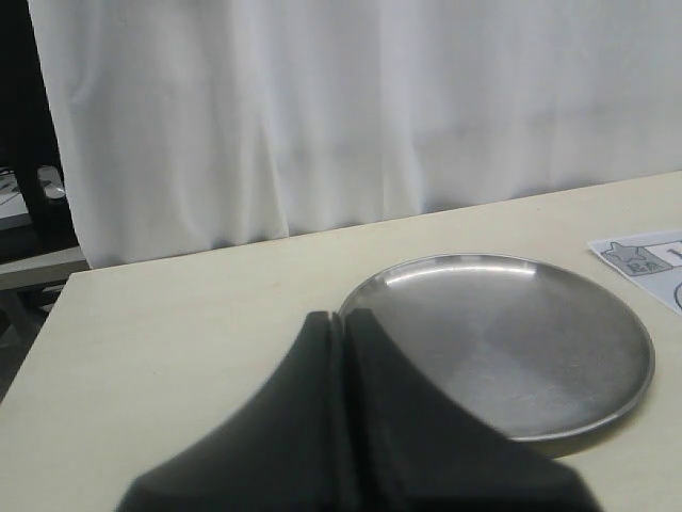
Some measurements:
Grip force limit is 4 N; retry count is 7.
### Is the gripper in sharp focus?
No, it's blurry

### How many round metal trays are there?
There is one round metal tray.

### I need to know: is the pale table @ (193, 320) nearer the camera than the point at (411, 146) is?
Yes

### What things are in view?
Round metal tray, table, white curtain, printed sheet, dark gripper

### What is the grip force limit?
4 N

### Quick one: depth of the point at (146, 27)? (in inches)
22.1 inches

